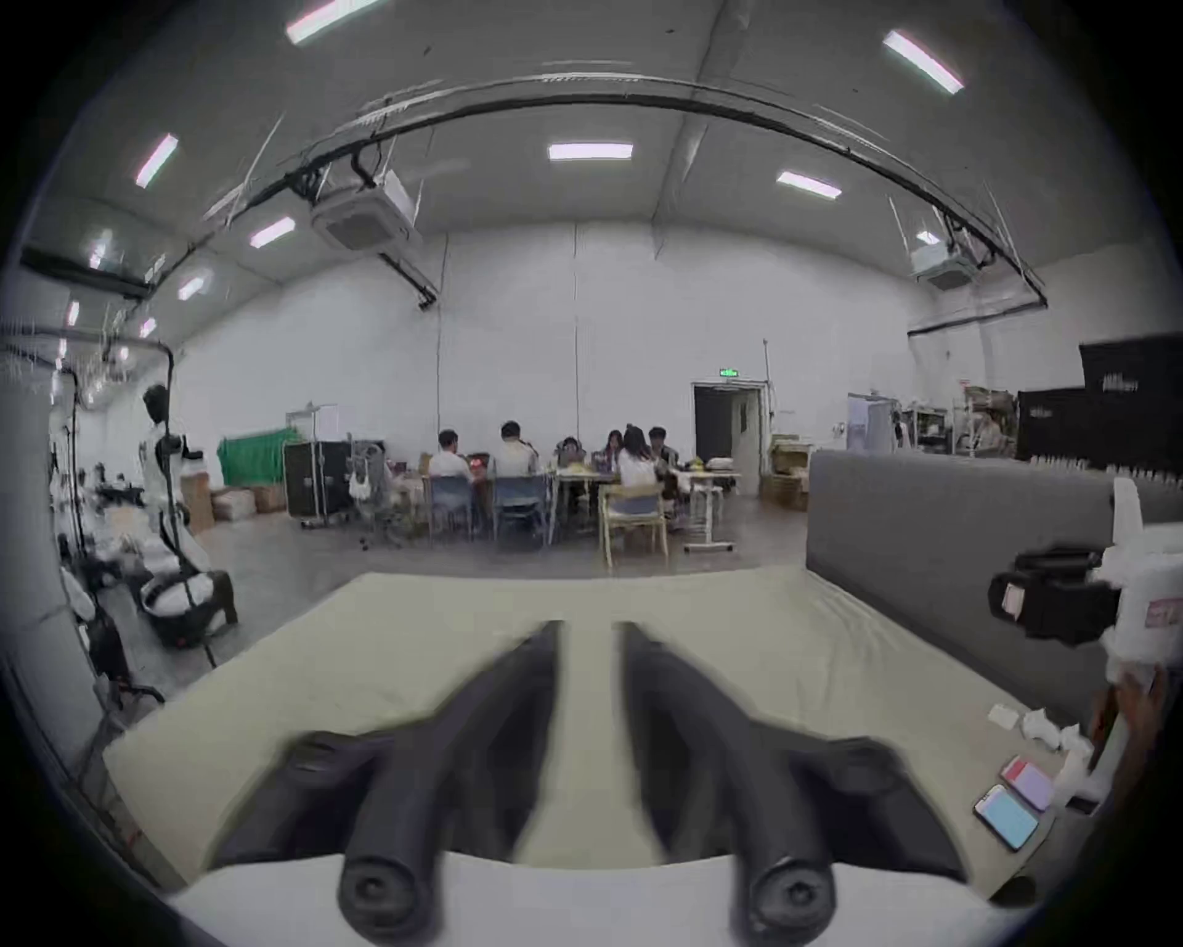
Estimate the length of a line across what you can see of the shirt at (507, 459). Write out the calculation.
True size ≈ 43.6 cm
Edge pixels: (491, 459), (537, 459)
Size in the image = 537 − 491 = 46 px
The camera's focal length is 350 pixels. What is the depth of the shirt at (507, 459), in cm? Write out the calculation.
Distance from the camera = focal length × true size / size in the image = 350 × 43.6 / 46 = 331.7 cm
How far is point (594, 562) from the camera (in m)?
3.11
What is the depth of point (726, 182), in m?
4.25
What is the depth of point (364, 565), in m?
2.86
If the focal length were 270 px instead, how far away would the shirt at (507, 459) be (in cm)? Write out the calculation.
Distance from the camera = focal length × true size / size in the image = 270 × 43.6 / 46 = 255.9 cm
